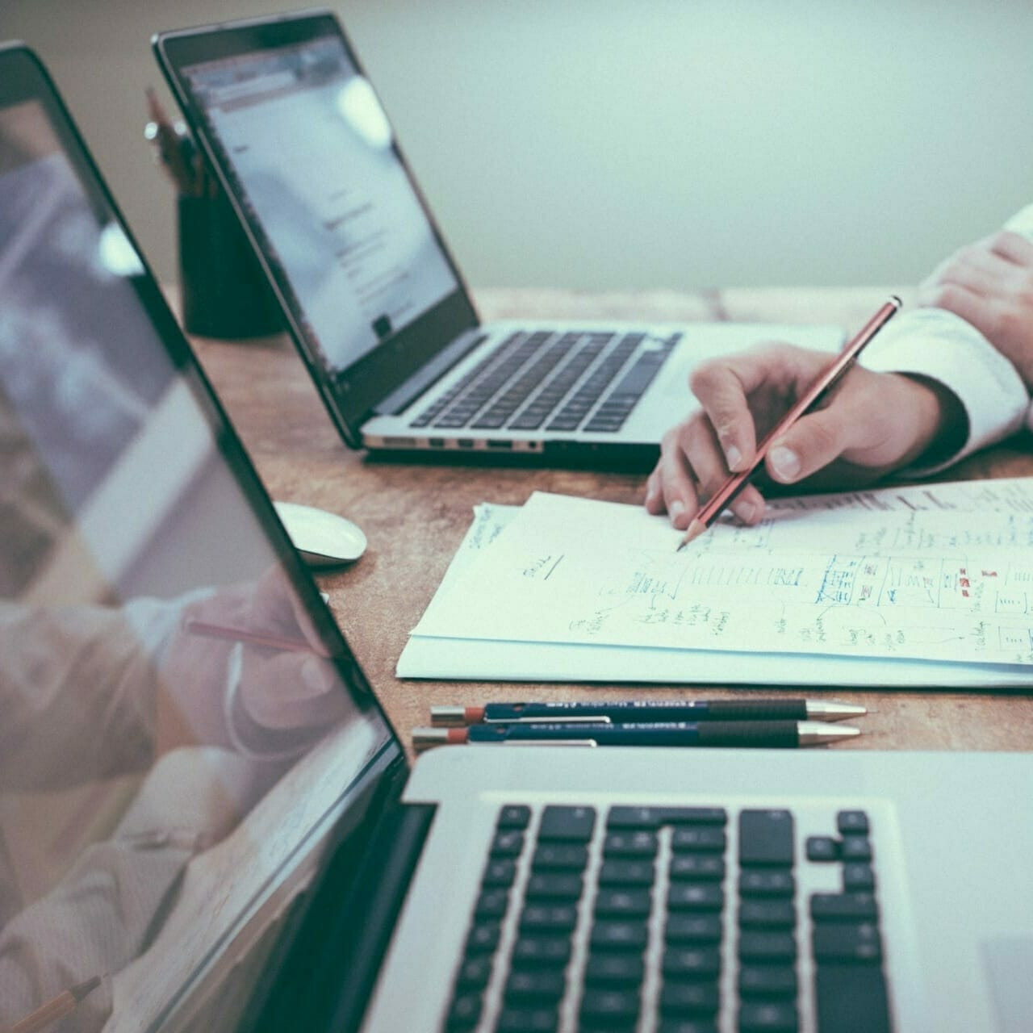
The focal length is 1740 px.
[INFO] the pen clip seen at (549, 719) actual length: 1.9 inches.
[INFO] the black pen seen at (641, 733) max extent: 6.5 inches.
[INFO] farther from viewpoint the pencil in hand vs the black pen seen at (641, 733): The pencil in hand.
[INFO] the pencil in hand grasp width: 0.2 inches.
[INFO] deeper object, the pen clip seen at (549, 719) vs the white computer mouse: The white computer mouse.
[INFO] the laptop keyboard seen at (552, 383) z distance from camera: 39.0 inches.
